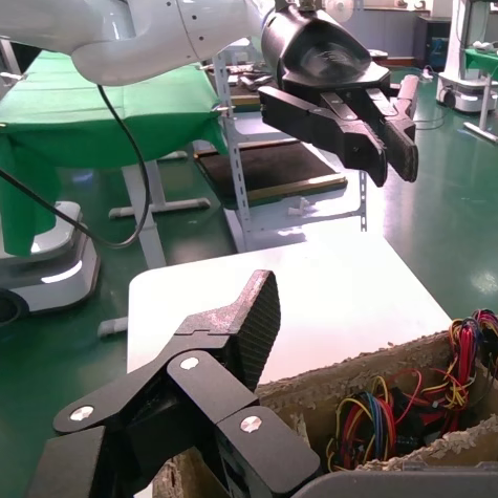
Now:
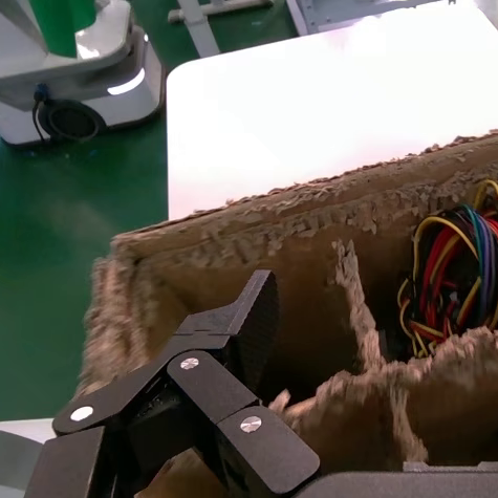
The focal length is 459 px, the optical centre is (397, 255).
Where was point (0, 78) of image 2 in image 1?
out of view
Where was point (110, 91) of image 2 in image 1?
[44, 280]
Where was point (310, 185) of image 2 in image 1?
[279, 381]
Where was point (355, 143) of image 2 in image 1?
[287, 338]
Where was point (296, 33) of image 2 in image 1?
[231, 237]
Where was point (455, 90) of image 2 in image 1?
[364, 298]
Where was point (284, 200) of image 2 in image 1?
[264, 391]
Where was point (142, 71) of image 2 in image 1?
[79, 263]
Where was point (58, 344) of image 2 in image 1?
out of view
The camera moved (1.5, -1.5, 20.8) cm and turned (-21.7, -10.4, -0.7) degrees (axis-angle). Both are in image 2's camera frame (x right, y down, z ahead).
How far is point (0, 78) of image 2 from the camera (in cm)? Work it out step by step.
Same point in image 1: out of view, so can't triangulate
Depth: about 141.1 cm
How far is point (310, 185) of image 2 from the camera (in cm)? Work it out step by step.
Same point in image 1: (279, 381)
Lens distortion: small
Without the rotation = (279, 381) rotated by (21.7, 10.4, 0.7) degrees = (367, 202)
Shift in x = 367 - 310 = 57 px
Pixels from centre = 367 - 397 = -30 px
Depth = (focal length * move right - pixels from centre * move ahead) / shift = (459 * 1.5 - (-30) * 20.8) / 57 = (688.5 - (-624)) / 57 = 1312.5 / 57 = 23.0 cm
